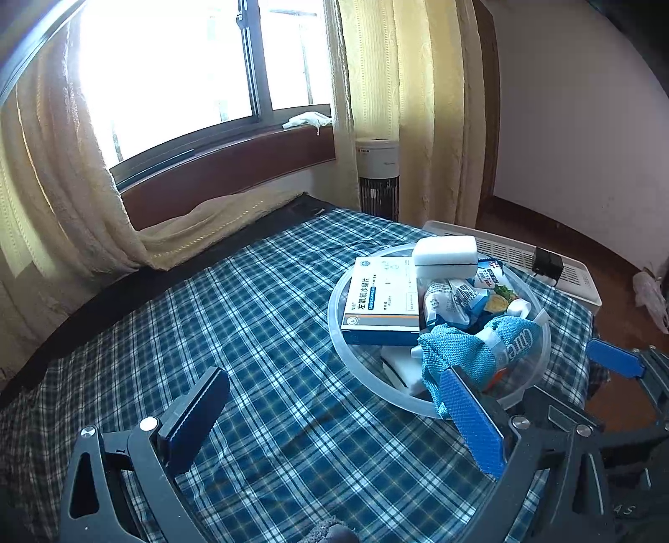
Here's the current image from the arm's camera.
what is distance of point (404, 214) to the camera
[inches]
Answer: Around 37.3in.
what is distance of point (134, 387) to the camera
[inches]
Answer: Around 8.7in.
what is distance of point (555, 305) to the camera
[inches]
Answer: Around 9.7in.
what is distance of point (217, 99) to the camera
[inches]
Answer: Around 19.3in.
what is distance of point (266, 242) to the camera
[inches]
Answer: Around 16.9in.
